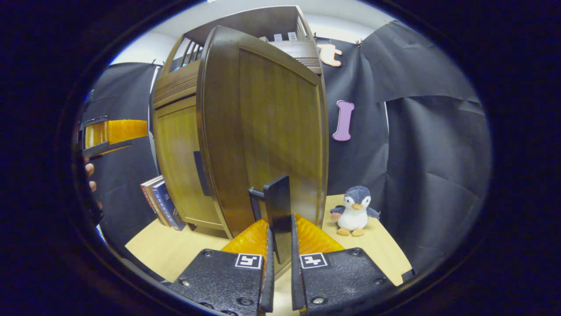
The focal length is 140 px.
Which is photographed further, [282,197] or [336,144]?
[336,144]

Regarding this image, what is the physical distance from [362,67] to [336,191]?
114.9 centimetres

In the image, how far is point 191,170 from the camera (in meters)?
0.36

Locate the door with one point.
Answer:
(271, 131)

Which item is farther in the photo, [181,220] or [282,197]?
[181,220]

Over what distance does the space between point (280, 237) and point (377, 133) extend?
3.439 feet

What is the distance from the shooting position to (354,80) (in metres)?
0.76

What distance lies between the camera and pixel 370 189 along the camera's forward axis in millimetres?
937

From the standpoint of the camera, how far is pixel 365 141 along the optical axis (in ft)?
2.87

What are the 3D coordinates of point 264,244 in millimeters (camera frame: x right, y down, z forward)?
(-12, 67, 84)

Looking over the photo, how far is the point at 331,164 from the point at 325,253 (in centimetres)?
96.1

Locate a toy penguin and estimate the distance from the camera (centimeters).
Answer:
(354, 210), 42.8 centimeters

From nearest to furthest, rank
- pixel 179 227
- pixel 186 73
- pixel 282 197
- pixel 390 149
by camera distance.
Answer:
1. pixel 282 197
2. pixel 186 73
3. pixel 179 227
4. pixel 390 149

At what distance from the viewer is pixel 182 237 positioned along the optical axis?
16.93 inches

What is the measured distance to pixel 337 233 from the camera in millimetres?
487

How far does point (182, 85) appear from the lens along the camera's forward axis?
0.892ft

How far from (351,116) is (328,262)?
1000 millimetres

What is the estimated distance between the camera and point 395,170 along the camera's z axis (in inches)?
27.58

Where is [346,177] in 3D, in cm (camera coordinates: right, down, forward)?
(49.2, 13.5, 98.0)
